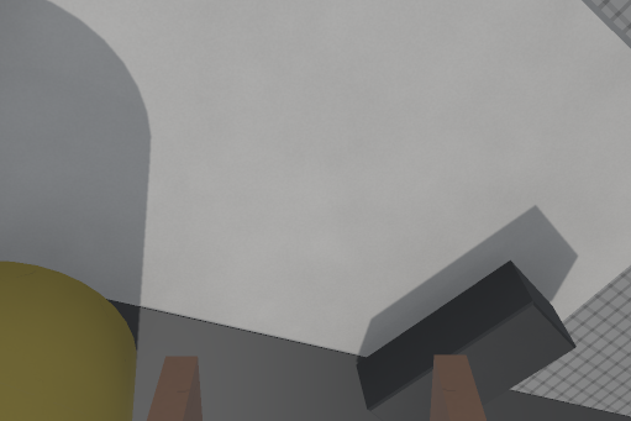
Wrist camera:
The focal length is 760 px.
**Question:** How far is it from the fingertips to the box at pixel 472,325, in millimetres?
**Answer:** It measures 153 millimetres.

**Question:** Is pixel 17,399 still farther away than 36 millimetres along the line the tool tip is pointing? Answer yes or no.
**Answer:** Yes.

**Question:** Do we move right or left to line up with pixel 53,289?
**Answer:** Looks like left.

**Question:** I need the approach-axis distance from the fingertips to pixel 295,183. Measure in millimetres.
**Answer:** Roughly 126 millimetres ahead of the tips.

**Question:** Before grasping pixel 17,399, does the gripper need to go left? Answer yes or no.
**Answer:** Yes.

